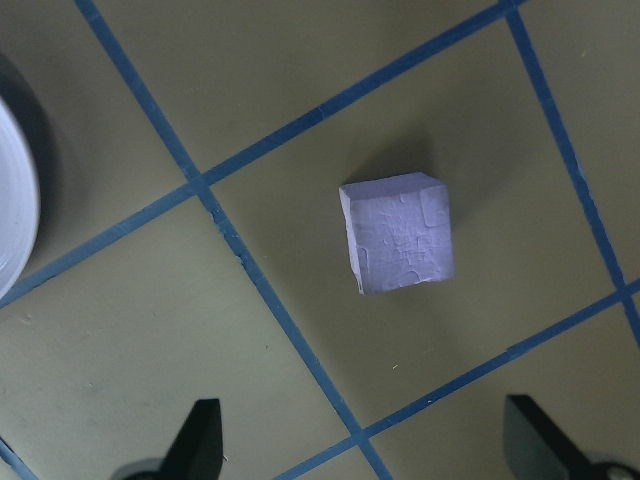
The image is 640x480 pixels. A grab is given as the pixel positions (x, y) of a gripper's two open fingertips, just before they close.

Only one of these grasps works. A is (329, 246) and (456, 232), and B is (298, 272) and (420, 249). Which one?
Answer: A

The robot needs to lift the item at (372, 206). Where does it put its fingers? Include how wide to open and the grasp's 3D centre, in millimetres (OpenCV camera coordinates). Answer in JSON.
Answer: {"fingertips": [[332, 240], [452, 219]], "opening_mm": 81, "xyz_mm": [44, -5, 304]}

